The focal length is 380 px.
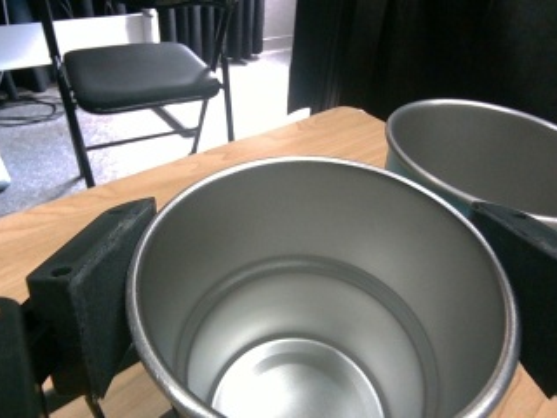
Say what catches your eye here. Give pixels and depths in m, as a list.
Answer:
- steel cup (315,288): 0.115 m
- teal cup (516,164): 0.173 m

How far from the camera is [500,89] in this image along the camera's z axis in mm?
1129

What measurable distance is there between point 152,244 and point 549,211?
161 millimetres

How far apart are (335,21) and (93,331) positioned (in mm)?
1424

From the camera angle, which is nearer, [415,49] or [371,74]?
[415,49]

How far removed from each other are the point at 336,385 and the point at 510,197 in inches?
4.96

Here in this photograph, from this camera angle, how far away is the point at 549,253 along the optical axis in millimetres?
72

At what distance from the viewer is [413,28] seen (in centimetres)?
133.7

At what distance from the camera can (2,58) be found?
1.400 metres

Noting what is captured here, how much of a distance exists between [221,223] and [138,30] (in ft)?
6.053

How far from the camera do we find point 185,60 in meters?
1.111

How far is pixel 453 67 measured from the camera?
1.242m

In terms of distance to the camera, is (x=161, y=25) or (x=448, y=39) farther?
(x=161, y=25)

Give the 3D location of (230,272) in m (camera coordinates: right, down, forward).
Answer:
(-0.013, 0.017, 0.103)

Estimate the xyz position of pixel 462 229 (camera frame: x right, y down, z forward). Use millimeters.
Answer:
(42, 5, 86)

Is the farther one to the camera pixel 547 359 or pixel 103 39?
pixel 103 39

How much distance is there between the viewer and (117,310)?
76 mm

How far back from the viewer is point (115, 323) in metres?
0.076
